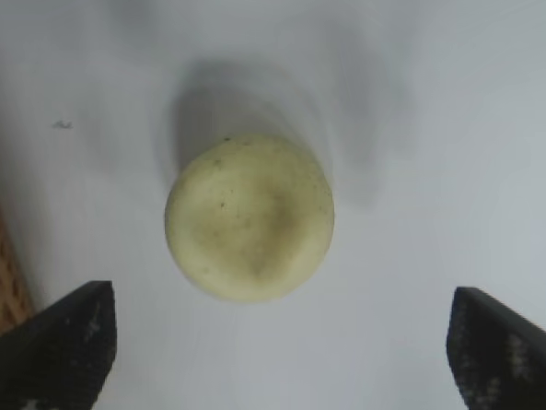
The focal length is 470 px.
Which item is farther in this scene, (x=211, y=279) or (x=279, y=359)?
(x=279, y=359)

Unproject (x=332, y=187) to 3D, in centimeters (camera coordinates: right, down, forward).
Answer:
(2.2, -0.7, 17.5)

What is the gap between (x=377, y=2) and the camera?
0.149 metres

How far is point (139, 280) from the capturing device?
203 mm

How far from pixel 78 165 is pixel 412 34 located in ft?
0.438

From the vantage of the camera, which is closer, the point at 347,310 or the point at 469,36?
the point at 469,36

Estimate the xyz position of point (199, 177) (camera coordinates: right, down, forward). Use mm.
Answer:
(-23, -8, 143)

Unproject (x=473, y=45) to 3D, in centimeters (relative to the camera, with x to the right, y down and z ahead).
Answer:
(6.5, -5.1, 15.0)

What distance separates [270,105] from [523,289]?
0.389 feet

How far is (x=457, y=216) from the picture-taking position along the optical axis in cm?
17.2

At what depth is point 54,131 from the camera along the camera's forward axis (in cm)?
18.3

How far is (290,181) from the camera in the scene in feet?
0.473

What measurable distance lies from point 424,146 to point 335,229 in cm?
4.5

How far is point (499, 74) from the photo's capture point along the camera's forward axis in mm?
152

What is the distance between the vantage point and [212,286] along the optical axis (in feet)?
0.489

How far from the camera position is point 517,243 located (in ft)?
0.564

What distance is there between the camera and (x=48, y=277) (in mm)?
210

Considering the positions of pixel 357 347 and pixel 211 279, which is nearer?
pixel 211 279

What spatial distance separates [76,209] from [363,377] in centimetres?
14.1

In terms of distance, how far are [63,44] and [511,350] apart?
0.168 m
